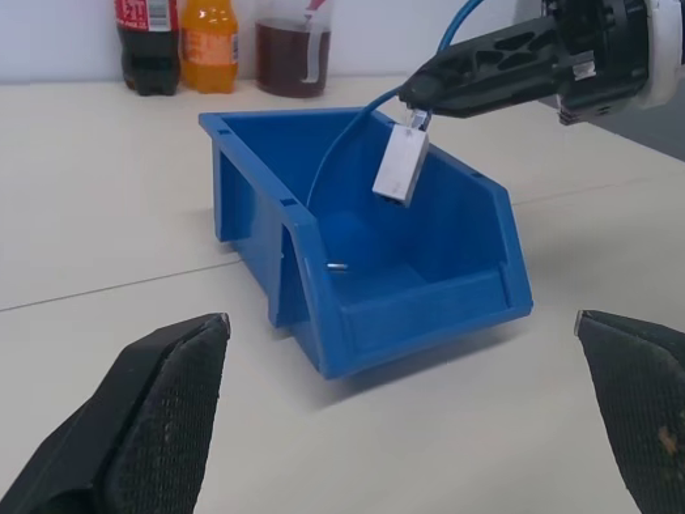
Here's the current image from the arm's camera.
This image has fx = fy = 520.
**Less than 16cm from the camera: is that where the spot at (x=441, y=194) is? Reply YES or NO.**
NO.

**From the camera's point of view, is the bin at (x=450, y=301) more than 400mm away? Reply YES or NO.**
NO.

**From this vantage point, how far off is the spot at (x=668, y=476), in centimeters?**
Approximately 7.0cm.

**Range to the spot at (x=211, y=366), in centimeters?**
Approximately 9.4cm.

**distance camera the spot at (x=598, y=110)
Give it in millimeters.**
Approximately 238mm.

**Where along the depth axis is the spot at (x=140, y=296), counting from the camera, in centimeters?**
Approximately 31.5cm.

